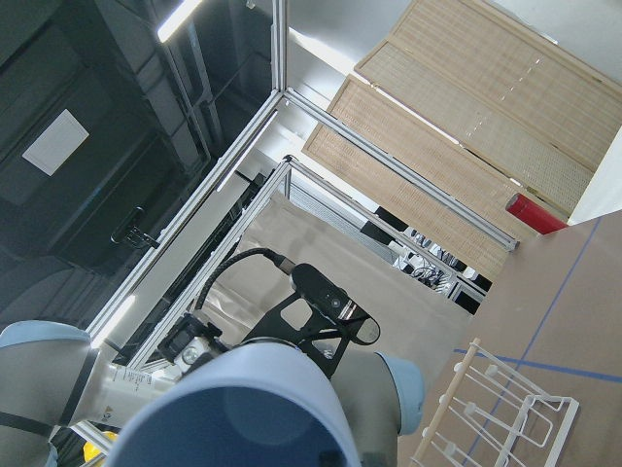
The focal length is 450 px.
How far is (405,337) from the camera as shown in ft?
6.112

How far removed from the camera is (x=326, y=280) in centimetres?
35.5

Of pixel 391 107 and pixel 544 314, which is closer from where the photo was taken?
pixel 544 314

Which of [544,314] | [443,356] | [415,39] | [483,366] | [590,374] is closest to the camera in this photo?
[590,374]

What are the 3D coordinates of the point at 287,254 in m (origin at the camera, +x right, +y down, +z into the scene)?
(-0.104, 0.098, 1.950)

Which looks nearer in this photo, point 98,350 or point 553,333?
point 98,350

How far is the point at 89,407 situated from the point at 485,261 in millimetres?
1633

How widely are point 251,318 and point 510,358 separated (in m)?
1.111

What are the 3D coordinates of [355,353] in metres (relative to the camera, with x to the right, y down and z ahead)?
(0.044, 0.122, 0.450)

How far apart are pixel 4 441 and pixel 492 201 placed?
69.83 inches

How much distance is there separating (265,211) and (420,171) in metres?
0.693

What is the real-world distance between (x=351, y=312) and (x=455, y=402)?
0.933 metres

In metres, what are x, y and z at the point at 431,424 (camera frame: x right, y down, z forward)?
(0.207, 0.329, 0.766)

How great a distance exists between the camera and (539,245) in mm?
1273

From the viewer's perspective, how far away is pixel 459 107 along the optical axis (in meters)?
2.009

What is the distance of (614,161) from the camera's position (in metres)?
1.413

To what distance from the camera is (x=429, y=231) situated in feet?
6.278

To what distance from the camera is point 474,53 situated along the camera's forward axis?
211.6cm

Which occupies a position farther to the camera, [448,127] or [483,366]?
[448,127]

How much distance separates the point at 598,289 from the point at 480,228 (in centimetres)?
53.8

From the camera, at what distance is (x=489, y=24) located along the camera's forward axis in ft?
7.137

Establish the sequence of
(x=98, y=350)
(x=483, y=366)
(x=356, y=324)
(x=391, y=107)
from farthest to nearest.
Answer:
(x=391, y=107) → (x=483, y=366) → (x=98, y=350) → (x=356, y=324)

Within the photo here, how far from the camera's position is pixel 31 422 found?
0.547 m
